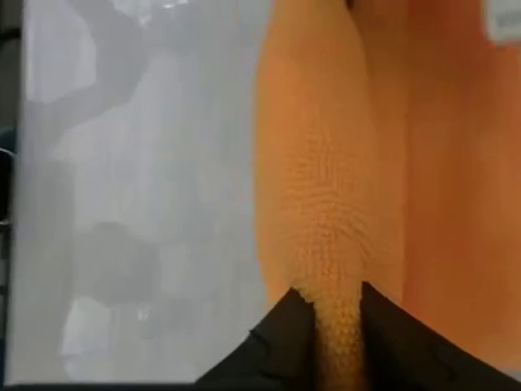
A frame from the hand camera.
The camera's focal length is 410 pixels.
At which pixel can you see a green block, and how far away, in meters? This photo doesn't show any green block.
Where in the image can you see any towel? (325, 257)
